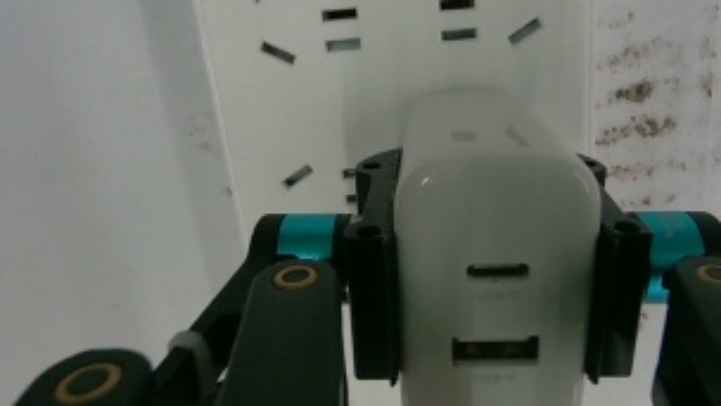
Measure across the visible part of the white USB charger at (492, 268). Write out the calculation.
Actual span ≈ 3.0 cm
Endpoints: (399, 268), (594, 268)
Apparent span = 594 - 399 = 195 px
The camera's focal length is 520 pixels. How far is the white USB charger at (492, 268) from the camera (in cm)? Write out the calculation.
Depth = focal length · actual span / apparent span = 520 · 3.0 / 195 = 8.0 cm
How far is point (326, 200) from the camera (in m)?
0.122
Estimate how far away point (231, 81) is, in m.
0.114
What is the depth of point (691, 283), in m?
0.069
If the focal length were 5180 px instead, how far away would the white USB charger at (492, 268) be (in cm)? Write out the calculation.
Depth = focal length · actual span / apparent span = 5180 · 3.0 / 195 = 79.7 cm
